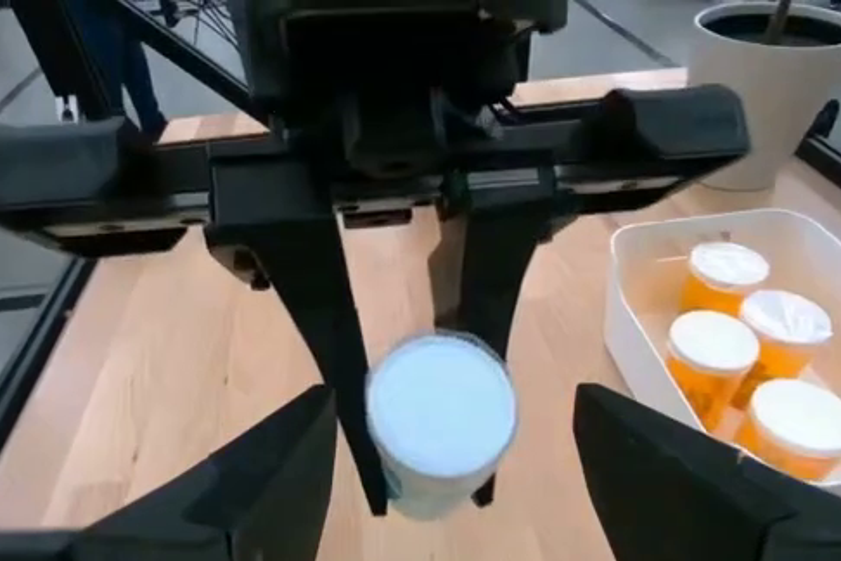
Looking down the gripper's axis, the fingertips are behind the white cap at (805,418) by 5.3 in.
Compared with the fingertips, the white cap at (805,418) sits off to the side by 6.8 in right.
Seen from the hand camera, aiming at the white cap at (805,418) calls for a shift down.
